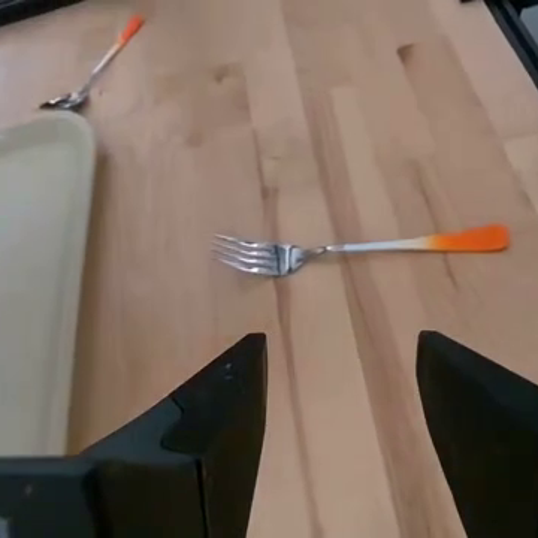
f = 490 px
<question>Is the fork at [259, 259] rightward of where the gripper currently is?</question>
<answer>No.</answer>
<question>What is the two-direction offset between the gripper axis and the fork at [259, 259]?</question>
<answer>Left by 0.040 m / down by 0.057 m.</answer>
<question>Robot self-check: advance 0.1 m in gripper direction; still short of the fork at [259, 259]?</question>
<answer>Yes.</answer>
